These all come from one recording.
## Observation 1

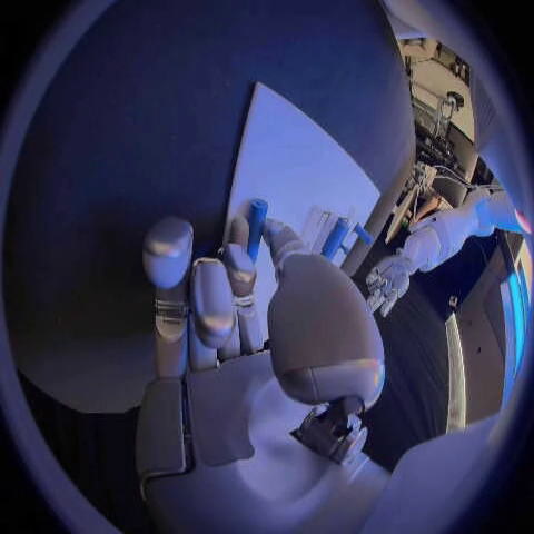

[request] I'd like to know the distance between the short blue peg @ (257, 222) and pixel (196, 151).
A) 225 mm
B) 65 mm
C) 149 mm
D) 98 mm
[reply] B)
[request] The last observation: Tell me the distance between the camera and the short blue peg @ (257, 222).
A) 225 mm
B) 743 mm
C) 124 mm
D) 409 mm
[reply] C)
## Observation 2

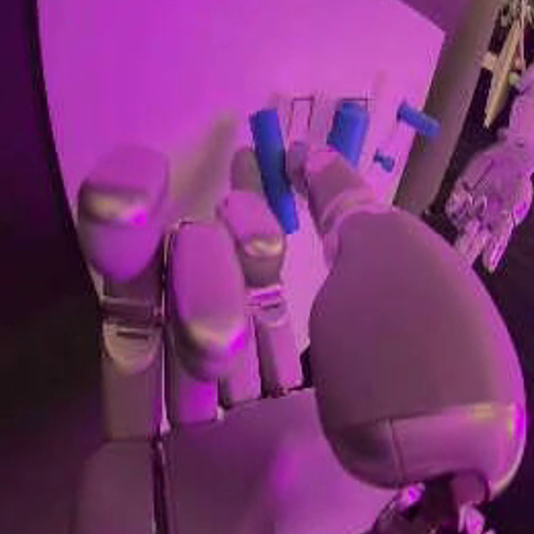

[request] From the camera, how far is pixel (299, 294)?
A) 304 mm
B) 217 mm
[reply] A)
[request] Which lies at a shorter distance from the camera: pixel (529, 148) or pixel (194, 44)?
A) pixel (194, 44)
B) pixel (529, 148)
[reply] A)
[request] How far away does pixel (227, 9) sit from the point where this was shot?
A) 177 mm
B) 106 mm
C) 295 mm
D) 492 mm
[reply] B)
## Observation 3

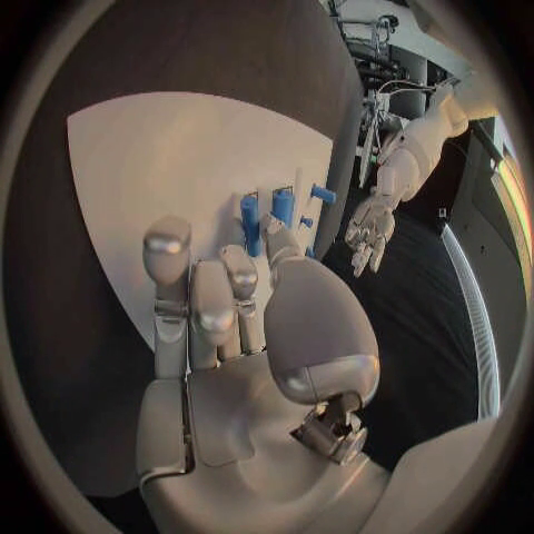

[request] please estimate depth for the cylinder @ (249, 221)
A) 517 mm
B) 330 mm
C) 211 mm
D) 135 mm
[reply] D)
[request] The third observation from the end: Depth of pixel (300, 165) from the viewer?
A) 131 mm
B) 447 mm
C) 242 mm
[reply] A)
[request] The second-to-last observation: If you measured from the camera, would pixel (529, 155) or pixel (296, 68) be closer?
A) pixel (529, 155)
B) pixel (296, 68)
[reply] B)
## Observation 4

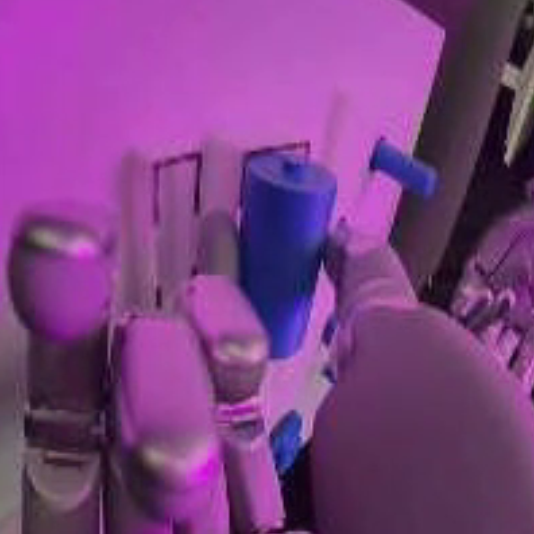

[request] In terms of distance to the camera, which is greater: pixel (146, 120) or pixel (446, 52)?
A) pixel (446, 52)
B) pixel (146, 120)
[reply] A)
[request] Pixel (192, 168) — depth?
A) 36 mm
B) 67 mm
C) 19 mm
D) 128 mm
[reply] D)
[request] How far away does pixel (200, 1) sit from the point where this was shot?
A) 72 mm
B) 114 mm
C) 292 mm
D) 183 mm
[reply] B)
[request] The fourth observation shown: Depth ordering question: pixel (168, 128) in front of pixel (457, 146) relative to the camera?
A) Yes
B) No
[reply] A)
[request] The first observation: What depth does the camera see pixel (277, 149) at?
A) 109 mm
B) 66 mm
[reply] A)
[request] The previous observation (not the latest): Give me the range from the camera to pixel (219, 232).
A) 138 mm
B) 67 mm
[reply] A)
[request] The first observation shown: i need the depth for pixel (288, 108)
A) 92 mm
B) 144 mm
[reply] A)
